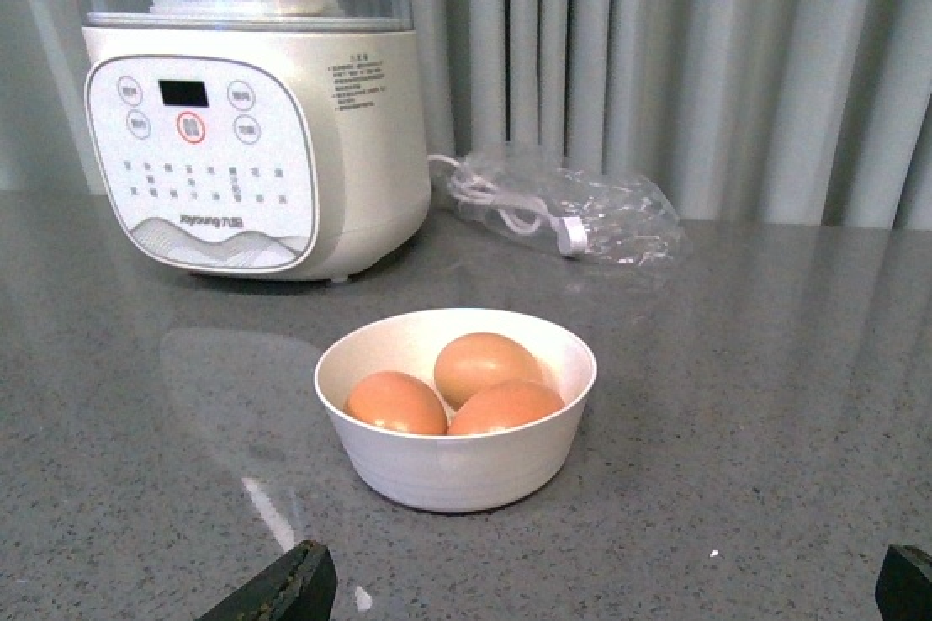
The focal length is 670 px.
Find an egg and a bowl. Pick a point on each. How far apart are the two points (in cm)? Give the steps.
Egg: pixel (391, 399), depth ≈ 26.8 cm
Bowl: pixel (428, 472), depth ≈ 24.9 cm
Offset in the image plane ≈ 3.3 cm
Depth offset = 26.8 - 24.9 = 1.9 cm
Distance = sqrt(offset in the image plane^2 + depth offset^2) = sqrt(3.3^2 + 1.9^2) = 3.8 cm
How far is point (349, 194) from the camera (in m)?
0.446
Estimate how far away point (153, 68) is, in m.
0.394
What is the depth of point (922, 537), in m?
0.267
